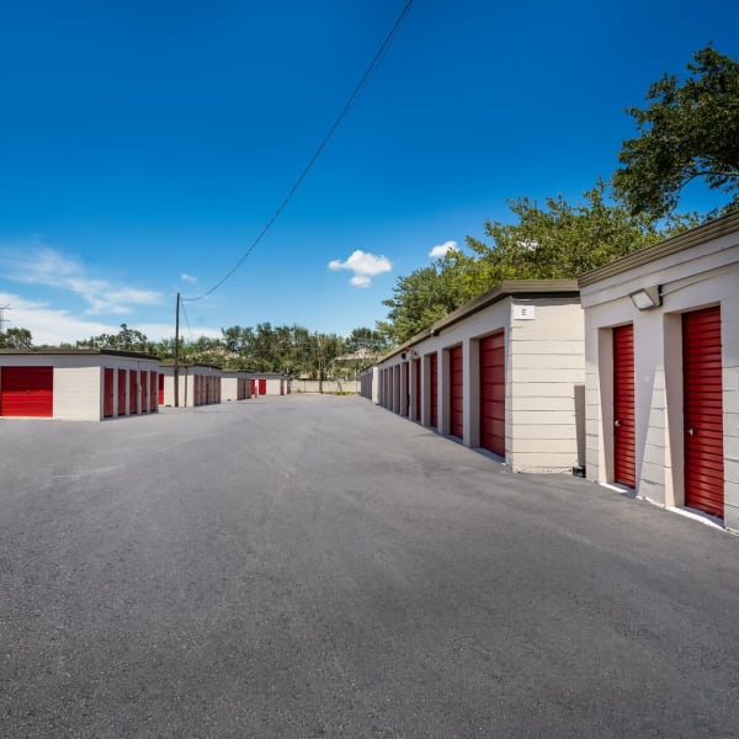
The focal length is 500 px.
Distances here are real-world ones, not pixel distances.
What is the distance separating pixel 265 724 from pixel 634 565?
3291 millimetres

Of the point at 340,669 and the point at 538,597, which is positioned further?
the point at 538,597

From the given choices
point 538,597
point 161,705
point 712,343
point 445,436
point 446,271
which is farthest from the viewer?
point 446,271

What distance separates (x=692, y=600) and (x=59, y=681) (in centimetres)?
394

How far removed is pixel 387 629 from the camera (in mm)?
3045

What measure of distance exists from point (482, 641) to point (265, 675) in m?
1.25

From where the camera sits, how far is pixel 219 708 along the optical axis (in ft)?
7.55

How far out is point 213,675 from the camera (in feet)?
8.42

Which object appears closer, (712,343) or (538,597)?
(538,597)

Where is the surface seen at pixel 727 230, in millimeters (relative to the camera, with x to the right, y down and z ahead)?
(3732, -1445, 5180)

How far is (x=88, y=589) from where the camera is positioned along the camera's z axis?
12.0ft

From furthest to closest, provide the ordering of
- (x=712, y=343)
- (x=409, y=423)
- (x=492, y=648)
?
(x=409, y=423) > (x=712, y=343) > (x=492, y=648)

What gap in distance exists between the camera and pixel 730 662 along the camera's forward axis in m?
2.70

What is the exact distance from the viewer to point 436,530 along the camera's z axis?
5.18m

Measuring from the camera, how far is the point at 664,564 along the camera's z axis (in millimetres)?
4156

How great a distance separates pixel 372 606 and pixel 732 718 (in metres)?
1.97

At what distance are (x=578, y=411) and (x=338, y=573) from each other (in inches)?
250

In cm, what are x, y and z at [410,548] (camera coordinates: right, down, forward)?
(38, 165, 456)

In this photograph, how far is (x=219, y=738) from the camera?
2.12 m

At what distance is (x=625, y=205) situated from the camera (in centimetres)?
2583

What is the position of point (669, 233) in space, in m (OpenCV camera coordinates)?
(15.21, -6.90, 25.19)

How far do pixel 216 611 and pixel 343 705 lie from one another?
1.32 metres

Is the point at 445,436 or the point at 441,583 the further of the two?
the point at 445,436
